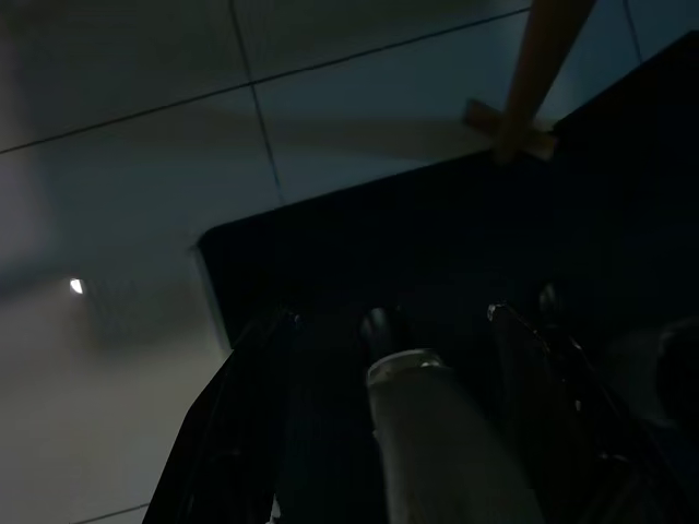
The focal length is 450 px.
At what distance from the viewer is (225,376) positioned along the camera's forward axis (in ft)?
0.265

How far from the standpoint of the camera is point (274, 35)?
64.2 centimetres

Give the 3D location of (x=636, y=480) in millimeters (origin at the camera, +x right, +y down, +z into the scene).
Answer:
(38, 32, 62)

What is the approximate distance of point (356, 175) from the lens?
2.104 feet

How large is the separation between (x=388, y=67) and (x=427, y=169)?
16.1 cm

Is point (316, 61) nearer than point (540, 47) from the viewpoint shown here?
No

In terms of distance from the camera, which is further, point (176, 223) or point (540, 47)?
point (176, 223)

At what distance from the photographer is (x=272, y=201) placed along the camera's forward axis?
25.19 inches

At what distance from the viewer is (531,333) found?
0.090m

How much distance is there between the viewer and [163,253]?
0.634 meters

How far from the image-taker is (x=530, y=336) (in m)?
0.090

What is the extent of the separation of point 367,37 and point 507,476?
26.44 inches

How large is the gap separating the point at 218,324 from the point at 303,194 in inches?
8.85

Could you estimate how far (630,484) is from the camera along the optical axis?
0.063 m

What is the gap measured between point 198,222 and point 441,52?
43.0cm

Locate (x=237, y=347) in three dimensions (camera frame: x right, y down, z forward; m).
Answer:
(-0.026, 0.019, 0.092)
